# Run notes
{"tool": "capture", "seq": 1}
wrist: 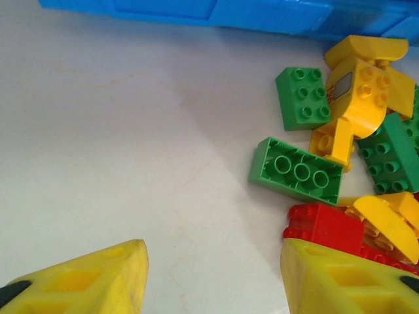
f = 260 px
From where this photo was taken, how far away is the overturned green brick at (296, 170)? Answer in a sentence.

The overturned green brick at (296, 170) has a depth from the camera of 19.3cm.

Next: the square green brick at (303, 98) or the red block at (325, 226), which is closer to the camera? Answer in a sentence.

Between the square green brick at (303, 98) and the red block at (325, 226), the one more in the foreground is the red block.

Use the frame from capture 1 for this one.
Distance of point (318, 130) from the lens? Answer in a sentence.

The range from the camera to point (318, 130) is 21.5cm.

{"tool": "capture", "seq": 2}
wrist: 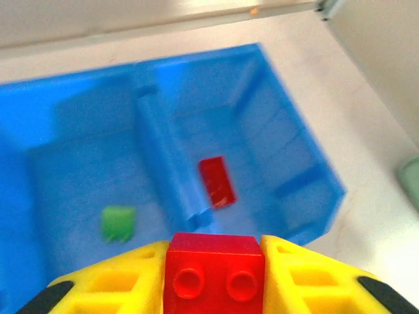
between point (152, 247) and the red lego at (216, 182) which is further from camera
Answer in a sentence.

Between point (152, 247) and the red lego at (216, 182), the greater distance from the camera belongs to the red lego at (216, 182).

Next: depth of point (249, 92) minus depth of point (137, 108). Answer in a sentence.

Subtracting the depth of point (137, 108) from that of point (249, 92) gives 7.8cm.

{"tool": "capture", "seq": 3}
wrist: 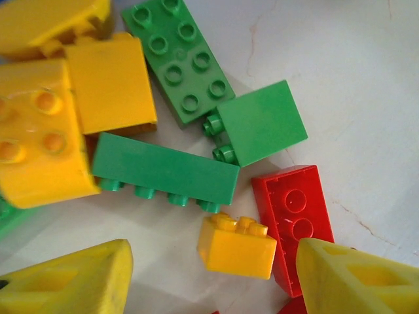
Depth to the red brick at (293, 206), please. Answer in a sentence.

The depth of the red brick at (293, 206) is 13.8cm.

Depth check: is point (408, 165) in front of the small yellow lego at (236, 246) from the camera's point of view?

No

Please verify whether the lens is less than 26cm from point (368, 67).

Yes

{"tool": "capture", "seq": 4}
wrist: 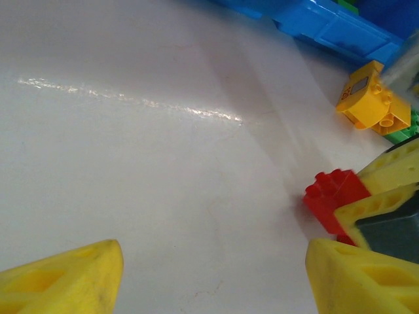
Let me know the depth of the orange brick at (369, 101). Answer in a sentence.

Measured from the camera, the orange brick at (369, 101) is 24.7cm away.

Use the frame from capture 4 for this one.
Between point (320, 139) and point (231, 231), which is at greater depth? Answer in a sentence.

Given point (320, 139) and point (231, 231), the farther one from the lens is point (320, 139).

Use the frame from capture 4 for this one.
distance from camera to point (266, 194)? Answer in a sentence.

From where the picture was taken, point (266, 194) is about 21.7cm away.

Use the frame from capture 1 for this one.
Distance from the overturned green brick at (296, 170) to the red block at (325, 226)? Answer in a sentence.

distance from the red block at (325, 226) to the overturned green brick at (296, 170) is roughly 4.4cm

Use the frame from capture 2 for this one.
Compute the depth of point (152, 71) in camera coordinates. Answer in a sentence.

The photo places point (152, 71) at a depth of 26.2cm.

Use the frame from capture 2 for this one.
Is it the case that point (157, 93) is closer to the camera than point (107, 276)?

No

